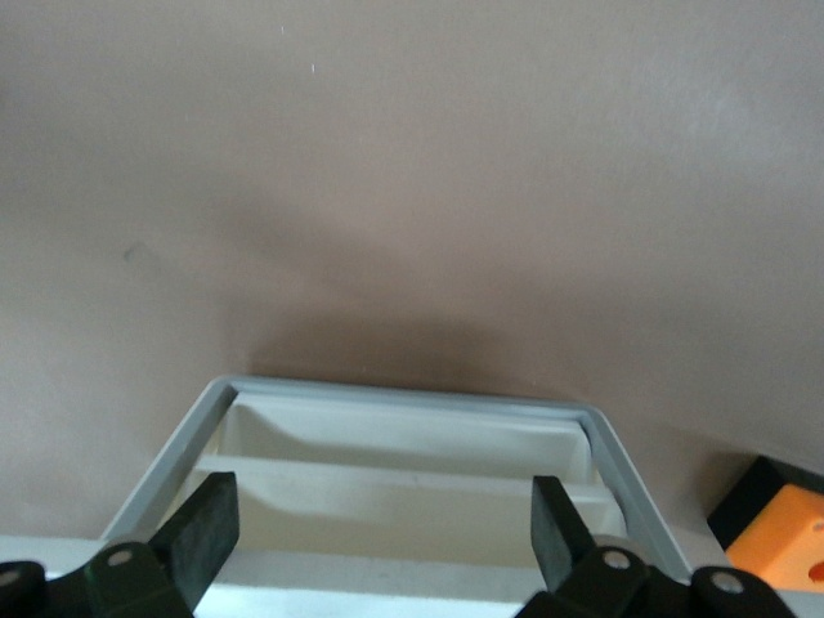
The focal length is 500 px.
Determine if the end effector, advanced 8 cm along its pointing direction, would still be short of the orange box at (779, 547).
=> Yep.
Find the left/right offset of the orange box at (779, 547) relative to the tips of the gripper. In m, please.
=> Right 0.266 m.
